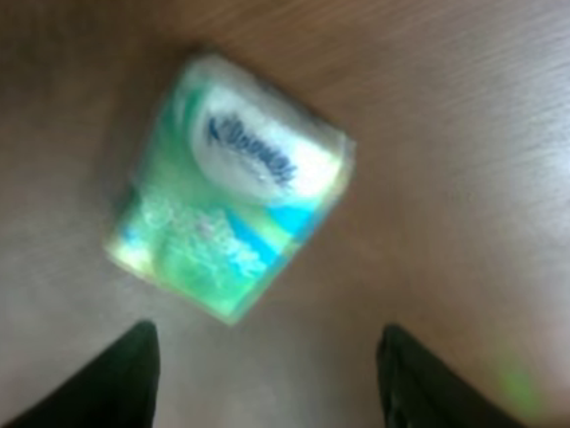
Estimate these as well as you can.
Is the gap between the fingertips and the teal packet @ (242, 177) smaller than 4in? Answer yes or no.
yes
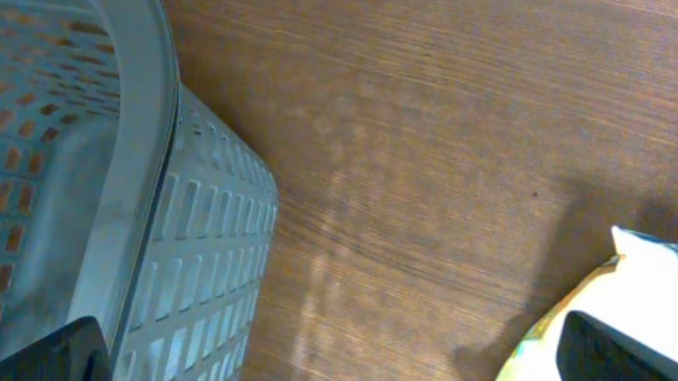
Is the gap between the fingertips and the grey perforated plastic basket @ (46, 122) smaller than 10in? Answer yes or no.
no
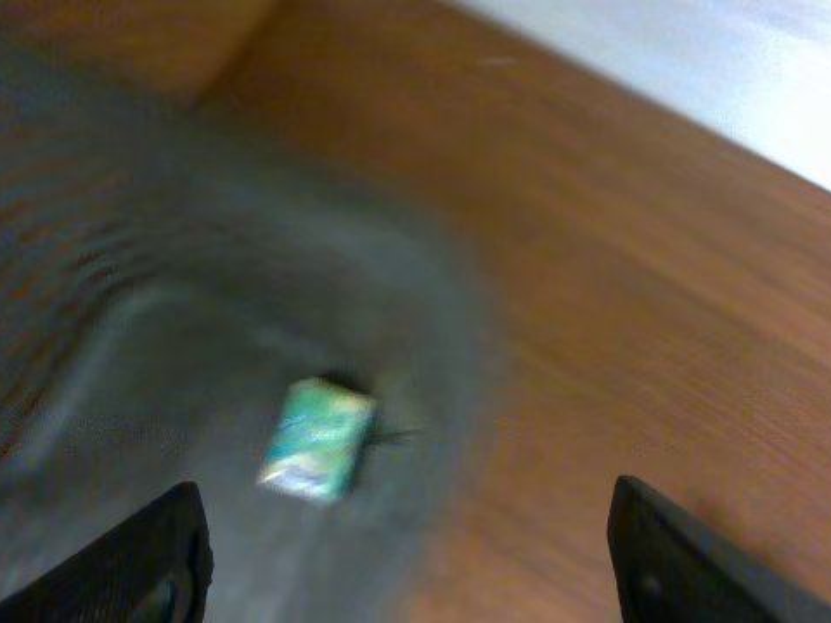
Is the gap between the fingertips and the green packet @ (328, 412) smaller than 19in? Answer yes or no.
yes
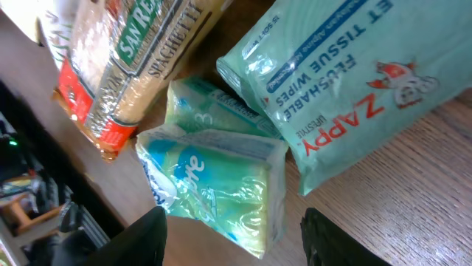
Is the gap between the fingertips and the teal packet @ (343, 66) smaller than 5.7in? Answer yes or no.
yes
